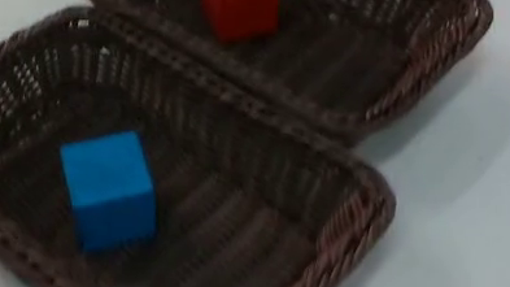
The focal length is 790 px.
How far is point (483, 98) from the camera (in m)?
0.599
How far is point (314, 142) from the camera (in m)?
0.481
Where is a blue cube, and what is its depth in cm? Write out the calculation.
Pixel: (105, 169)
Edges: (99, 138), (123, 243)
Size in the image = sqrt((123 - 99)^2 + (243 - 138)^2) = 108 px
Real size ≈ 6.7 cm
Depth = focal length * real size / size in the image = 790 * 6.7 / 108 = 49.0 cm
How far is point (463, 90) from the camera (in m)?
0.605
